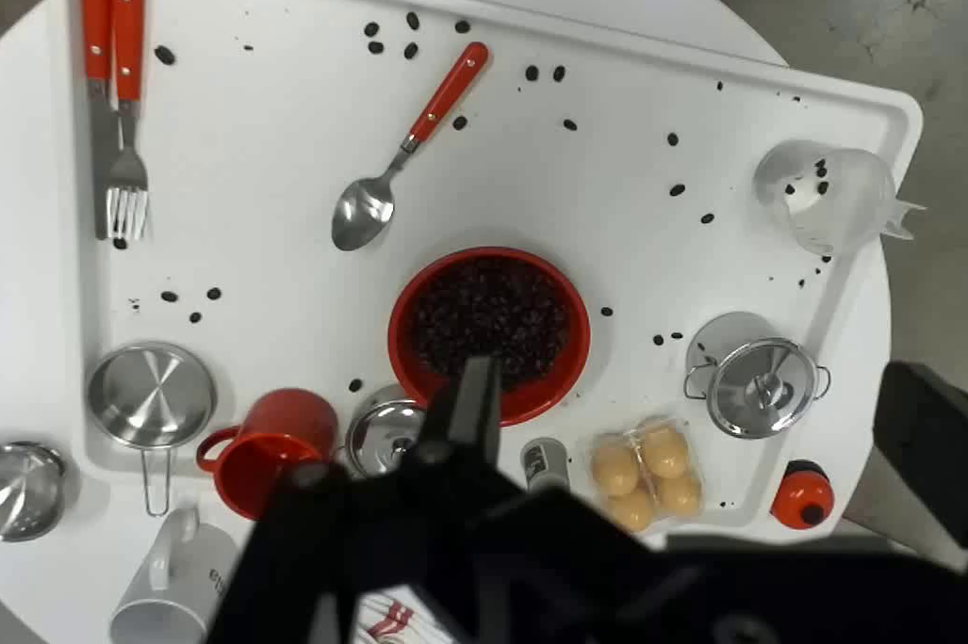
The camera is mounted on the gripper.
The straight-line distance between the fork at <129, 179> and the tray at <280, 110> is 12.8cm.
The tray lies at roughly 52.6cm from the camera.
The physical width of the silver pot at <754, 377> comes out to 11.5cm.
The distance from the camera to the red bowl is 58.9cm.
